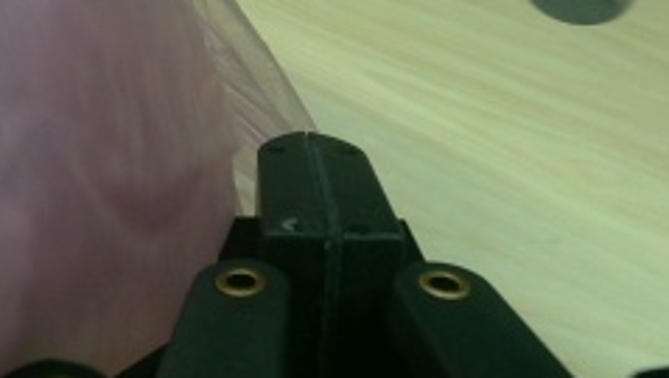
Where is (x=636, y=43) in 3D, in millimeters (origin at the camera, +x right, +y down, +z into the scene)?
(134, -66, 289)

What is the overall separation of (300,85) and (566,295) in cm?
13.8

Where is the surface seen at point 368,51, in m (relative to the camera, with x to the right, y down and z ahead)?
(0.015, -0.065, 0.290)

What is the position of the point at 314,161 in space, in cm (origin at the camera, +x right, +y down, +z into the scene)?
(-0.4, -0.5, 10.2)

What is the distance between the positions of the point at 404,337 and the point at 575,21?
26.7 cm

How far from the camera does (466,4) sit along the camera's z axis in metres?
0.300

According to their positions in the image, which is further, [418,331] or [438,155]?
[438,155]

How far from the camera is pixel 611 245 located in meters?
0.250

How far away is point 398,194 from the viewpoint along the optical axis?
10.20 inches

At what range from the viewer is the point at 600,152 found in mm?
266

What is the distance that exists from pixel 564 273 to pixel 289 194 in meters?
0.184

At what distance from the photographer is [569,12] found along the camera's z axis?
29.9cm

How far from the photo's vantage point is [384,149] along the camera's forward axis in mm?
268

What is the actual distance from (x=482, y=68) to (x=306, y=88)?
3.15 inches

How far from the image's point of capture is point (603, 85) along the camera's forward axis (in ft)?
0.919

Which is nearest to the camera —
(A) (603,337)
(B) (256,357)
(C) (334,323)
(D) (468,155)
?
(B) (256,357)

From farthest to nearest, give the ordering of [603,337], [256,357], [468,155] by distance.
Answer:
[468,155] > [603,337] > [256,357]

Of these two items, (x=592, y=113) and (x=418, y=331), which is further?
(x=592, y=113)

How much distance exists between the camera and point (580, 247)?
24.9cm

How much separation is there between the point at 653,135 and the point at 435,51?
0.095 meters

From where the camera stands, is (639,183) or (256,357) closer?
(256,357)

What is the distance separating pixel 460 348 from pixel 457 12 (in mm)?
260

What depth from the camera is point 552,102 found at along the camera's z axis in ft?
0.908
